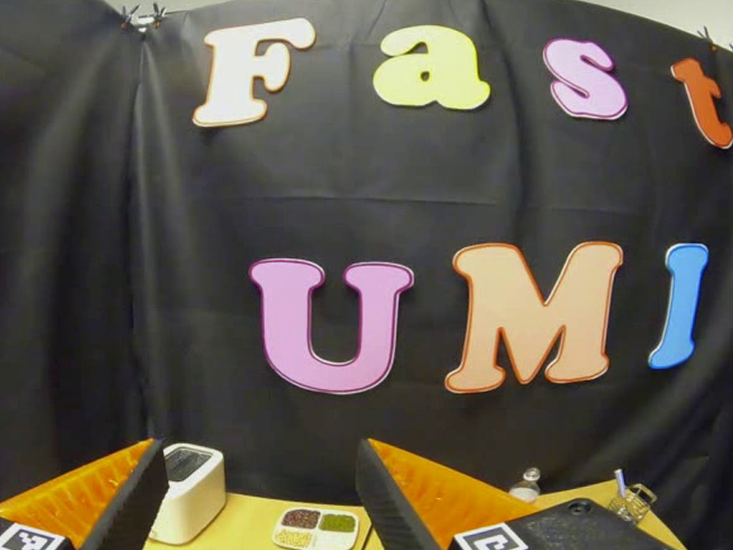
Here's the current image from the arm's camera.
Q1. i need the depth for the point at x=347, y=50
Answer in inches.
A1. 31.5

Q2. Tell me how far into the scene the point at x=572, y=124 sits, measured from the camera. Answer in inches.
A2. 29.1

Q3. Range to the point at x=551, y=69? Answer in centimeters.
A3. 76.6

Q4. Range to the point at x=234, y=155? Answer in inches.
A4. 30.5

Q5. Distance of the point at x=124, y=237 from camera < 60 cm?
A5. Nope

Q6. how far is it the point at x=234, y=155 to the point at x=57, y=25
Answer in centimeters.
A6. 57.0

